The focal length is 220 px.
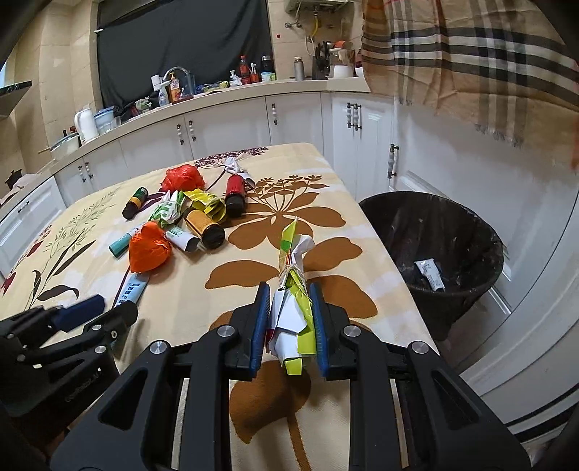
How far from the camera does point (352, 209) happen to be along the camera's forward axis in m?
0.230

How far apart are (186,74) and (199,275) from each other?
5.347 ft

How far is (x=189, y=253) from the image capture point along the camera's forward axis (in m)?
0.199

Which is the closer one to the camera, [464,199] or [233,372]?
[233,372]

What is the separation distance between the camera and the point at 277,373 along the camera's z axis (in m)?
0.106

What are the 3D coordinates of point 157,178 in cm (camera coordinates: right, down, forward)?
(-29.2, -12.1, 41.6)

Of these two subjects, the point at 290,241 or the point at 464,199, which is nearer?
the point at 290,241

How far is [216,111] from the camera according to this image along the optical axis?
3.220ft

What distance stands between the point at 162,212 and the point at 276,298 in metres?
0.183

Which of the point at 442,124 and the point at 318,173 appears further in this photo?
the point at 442,124

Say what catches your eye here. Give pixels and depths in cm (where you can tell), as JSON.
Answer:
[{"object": "plaid cloth", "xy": [470, 54]}, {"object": "black trash bin", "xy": [434, 239], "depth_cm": 38.5}]

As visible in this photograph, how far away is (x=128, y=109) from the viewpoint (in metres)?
1.210

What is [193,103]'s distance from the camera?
2.981 ft

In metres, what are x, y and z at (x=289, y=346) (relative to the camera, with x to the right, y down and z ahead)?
(0.000, 0.048, 0.087)

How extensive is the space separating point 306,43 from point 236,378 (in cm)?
185.3

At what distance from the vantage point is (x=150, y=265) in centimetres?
16.8

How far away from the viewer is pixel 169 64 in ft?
3.778

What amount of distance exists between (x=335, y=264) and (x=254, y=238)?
0.262ft
